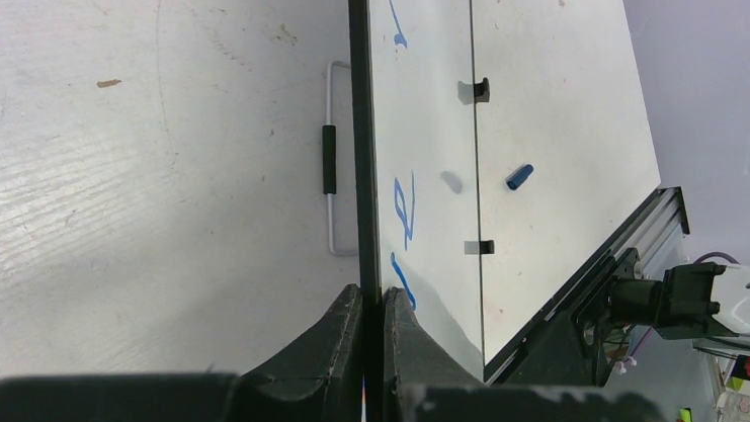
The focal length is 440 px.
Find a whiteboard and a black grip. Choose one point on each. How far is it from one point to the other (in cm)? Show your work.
Whiteboard: pixel (419, 26), depth ~ 19.2 cm
Black grip: pixel (329, 131), depth ~ 33.7 cm
Difference across the image ~ 6.0 cm
Depth difference = 33.7 - 19.2 = 14.5 cm
Straight-line distance = sqrt(difference across the image**2 + depth difference**2) = sqrt(6.0**2 + 14.5**2) = 15.7 cm
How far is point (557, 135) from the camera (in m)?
0.537
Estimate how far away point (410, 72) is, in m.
0.176
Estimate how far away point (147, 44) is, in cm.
26.3
